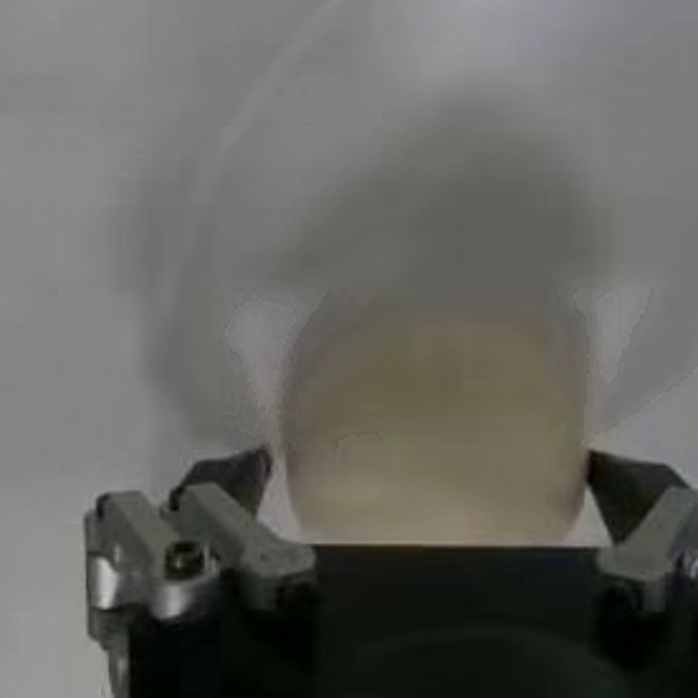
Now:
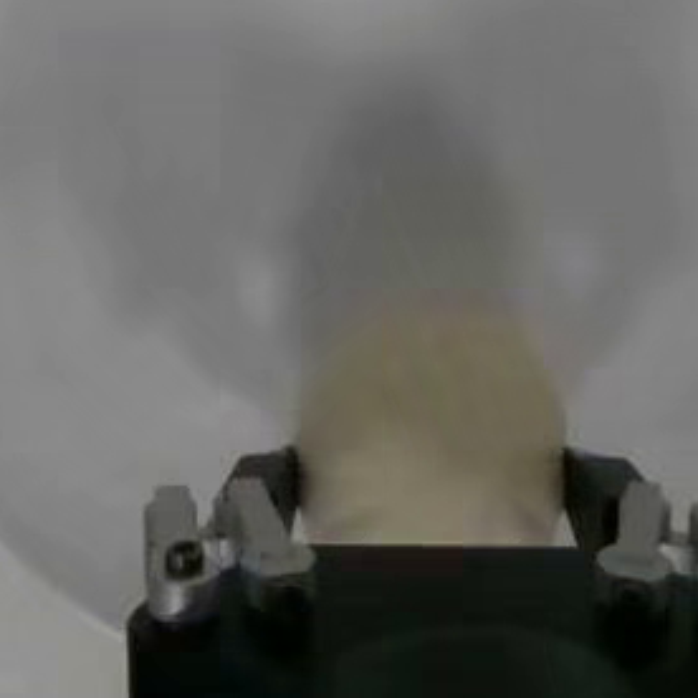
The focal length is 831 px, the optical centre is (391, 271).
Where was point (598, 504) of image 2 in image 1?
on the gripper
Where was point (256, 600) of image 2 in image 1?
on the gripper
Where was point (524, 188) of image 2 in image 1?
out of view
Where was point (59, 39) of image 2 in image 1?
[369, 282]
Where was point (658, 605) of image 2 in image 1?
on the gripper
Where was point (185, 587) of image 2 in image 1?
on the gripper
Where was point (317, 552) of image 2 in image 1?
on the gripper
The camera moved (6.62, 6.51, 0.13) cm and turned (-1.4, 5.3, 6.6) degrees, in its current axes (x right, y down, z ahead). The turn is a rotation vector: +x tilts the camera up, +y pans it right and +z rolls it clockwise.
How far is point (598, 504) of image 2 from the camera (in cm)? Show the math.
Same point in image 1: it moves with the camera, so can't triangulate
Depth ≈ 19.7 cm
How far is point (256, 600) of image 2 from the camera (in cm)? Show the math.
Same point in image 1: it moves with the camera, so can't triangulate
Depth ≈ 14.6 cm
